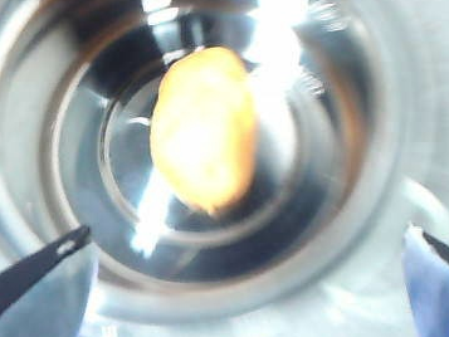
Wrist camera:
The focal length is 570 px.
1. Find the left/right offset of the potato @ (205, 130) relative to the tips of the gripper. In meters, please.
Left 0.024 m.
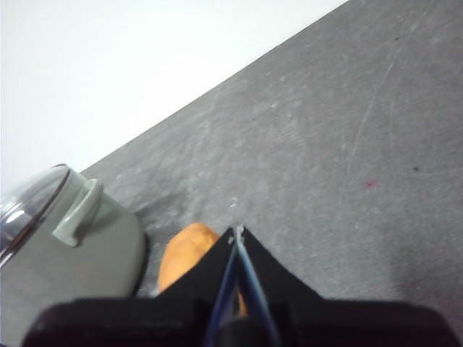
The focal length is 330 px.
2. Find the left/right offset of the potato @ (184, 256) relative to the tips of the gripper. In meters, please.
Left 0.043 m.
